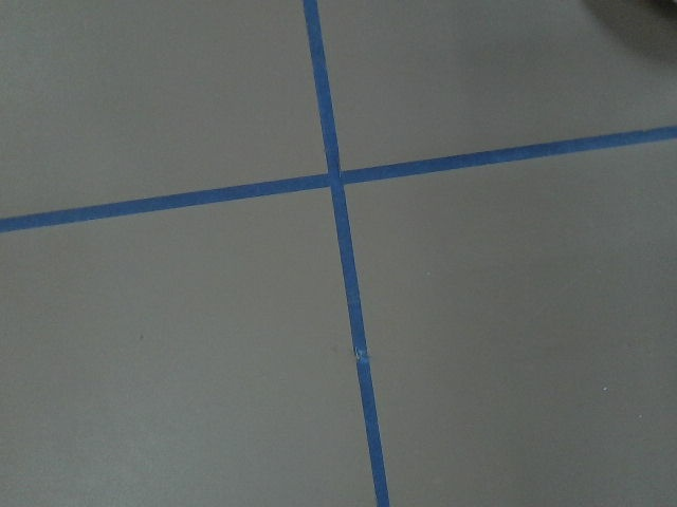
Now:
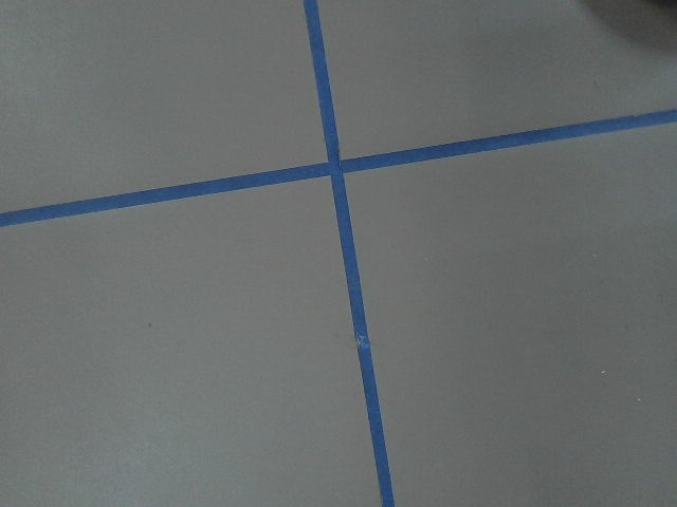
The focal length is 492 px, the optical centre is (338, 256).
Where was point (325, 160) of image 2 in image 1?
[324, 170]
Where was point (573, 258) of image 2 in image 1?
[576, 274]
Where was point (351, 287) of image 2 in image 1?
[350, 302]
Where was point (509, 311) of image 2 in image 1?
[510, 327]
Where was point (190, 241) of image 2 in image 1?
[185, 252]
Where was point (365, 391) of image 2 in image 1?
[362, 406]
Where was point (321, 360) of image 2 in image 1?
[318, 375]
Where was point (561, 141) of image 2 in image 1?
[567, 154]
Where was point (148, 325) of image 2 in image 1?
[141, 338]
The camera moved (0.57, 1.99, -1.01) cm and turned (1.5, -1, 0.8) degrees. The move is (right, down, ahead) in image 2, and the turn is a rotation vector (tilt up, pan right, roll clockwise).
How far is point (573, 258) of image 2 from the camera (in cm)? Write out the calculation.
In image 1: (576, 274)
Lens distortion: small
Corrected for the turn = (576, 274) rotated by (-1.5, 1, -0.8) degrees = (587, 284)
Disparity in y = 284 - 258 = 26 px
Pixels from centre = 284 - 256 = 28 px
Depth = (focal length * move down - pixels from centre * move ahead) / disparity = (492 * 1.99 - 28 * (-1.01)) / 26 = (979.08 - (-28.28)) / 26 = 1007.36 / 26 = 38.7 cm
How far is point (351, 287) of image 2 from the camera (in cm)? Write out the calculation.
In image 1: (350, 302)
Lens distortion: small
Corrected for the turn = (350, 302) rotated by (-1.5, 1, -0.8) degrees = (359, 315)
Disparity in y = 315 - 287 = 28 px
Pixels from centre = 315 - 256 = 59 px
Depth = (focal length * move down - pixels from centre * move ahead) / disparity = (492 * 1.99 - 59 * (-1.01)) / 28 = (979.08 - (-59.59)) / 28 = 1038.67 / 28 = 37.1 cm
